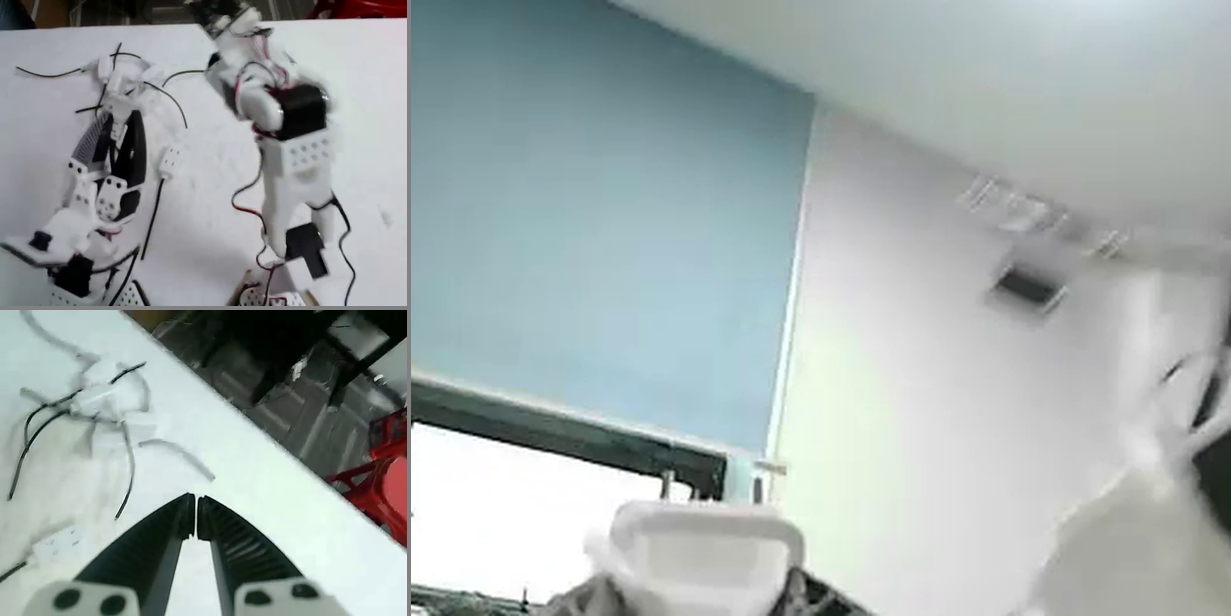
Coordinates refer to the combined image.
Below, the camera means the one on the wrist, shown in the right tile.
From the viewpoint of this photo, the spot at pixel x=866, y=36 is 201 cm away.
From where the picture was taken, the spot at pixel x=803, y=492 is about 209 cm away.
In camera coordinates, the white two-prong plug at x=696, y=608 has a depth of 12 cm.
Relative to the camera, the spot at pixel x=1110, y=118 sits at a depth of 223 cm.
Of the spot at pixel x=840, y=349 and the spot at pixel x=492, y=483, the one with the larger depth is the spot at pixel x=840, y=349.
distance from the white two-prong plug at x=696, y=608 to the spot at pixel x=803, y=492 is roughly 199 cm
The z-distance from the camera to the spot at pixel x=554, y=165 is 188 cm.
